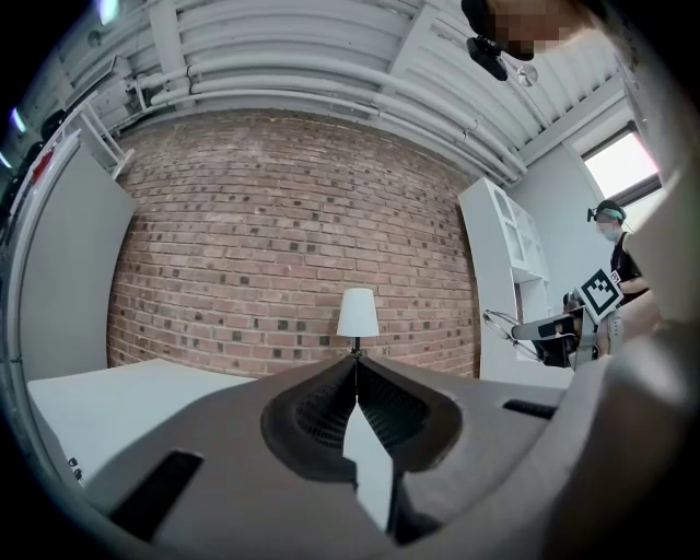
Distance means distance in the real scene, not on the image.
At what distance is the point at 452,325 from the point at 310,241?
91.1 centimetres

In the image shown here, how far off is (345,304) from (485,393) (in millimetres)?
547

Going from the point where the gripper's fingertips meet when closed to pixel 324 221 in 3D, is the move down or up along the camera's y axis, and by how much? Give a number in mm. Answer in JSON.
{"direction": "up", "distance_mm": 331}

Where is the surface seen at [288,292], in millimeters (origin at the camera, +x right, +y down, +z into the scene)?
(-266, 61, 664)

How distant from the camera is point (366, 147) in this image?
995 mm

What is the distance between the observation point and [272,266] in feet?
2.191

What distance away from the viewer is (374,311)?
0.595 metres

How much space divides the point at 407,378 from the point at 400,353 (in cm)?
76.9

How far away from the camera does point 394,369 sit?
0.285 ft

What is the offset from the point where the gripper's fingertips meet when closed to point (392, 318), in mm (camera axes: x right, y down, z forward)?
(186, 143, 657)

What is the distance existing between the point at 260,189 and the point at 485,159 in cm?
205.5

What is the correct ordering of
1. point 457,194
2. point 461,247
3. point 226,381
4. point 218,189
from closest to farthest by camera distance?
point 226,381 < point 218,189 < point 461,247 < point 457,194

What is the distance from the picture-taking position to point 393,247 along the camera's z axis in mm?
855

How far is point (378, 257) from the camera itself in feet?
2.682

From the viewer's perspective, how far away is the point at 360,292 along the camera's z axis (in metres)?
0.582

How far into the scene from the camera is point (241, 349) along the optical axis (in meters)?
0.561

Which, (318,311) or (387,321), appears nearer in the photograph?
(318,311)

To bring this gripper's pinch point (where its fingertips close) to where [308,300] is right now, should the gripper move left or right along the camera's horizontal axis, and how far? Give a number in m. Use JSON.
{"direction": "left", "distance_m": 0.188}

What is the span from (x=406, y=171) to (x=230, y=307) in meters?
1.350

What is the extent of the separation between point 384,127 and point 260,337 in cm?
173.2

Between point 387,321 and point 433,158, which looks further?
point 433,158

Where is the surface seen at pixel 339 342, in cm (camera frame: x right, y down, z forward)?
(-5.1, 27.8, 67.7)

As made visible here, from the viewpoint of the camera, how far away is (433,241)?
0.954 meters

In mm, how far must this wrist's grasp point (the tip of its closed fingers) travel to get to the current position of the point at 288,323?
606

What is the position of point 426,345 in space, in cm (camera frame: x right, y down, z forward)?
(39.0, 35.2, 78.9)

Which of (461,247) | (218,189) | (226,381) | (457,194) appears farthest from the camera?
(457,194)

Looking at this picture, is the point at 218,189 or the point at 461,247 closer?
the point at 218,189
